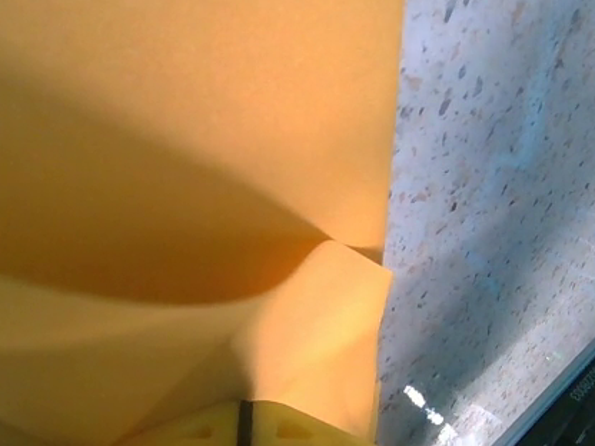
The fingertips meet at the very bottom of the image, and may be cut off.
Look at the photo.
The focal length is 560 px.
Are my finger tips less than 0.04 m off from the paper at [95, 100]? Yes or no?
no

